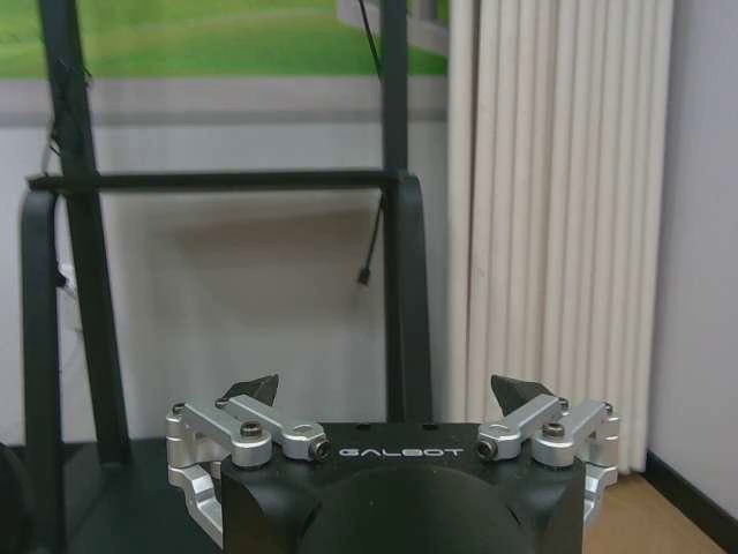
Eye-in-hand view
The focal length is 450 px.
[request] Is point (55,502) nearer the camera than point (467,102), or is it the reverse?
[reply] Point (55,502).
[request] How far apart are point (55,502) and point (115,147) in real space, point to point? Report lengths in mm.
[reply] 605 mm.
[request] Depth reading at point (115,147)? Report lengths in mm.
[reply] 847 mm.
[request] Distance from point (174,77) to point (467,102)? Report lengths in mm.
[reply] 536 mm.
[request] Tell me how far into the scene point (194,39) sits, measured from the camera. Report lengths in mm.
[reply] 823 mm.
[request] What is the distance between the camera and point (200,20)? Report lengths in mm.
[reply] 818 mm.
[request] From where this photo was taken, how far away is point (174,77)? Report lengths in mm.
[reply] 833 mm.
